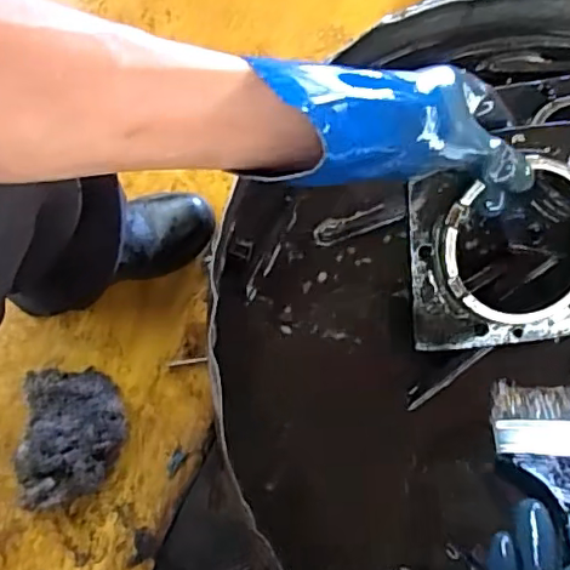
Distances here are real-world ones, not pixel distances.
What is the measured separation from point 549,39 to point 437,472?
40.2 cm

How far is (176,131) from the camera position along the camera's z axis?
1.260 feet

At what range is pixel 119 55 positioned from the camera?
0.366m

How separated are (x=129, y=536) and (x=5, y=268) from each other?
1.513 ft

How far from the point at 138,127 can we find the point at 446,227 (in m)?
0.225

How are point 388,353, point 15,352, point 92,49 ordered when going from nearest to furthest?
point 92,49 < point 388,353 < point 15,352

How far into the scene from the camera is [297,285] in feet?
1.765

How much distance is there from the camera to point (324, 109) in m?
0.360

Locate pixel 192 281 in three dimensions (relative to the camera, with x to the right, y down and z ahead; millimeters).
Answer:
(-125, -4, 915)

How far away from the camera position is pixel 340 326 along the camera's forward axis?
1.732 ft

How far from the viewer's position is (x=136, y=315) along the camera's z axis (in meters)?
0.900

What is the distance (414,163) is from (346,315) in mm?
151

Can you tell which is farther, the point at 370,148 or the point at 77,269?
the point at 77,269

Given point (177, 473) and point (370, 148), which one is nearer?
point (370, 148)

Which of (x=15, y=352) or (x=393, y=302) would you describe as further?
(x=15, y=352)

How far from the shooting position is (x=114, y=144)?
0.377m

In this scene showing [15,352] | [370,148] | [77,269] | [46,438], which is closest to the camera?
[370,148]

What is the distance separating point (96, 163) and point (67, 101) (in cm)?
3.9

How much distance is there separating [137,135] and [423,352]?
0.269 meters

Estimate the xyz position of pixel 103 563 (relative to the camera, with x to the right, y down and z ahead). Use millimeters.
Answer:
(-214, 328, 803)

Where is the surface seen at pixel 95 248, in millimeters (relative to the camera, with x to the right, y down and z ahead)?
(-185, -36, 660)

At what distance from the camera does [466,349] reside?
1.679 feet

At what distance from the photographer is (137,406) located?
865 mm
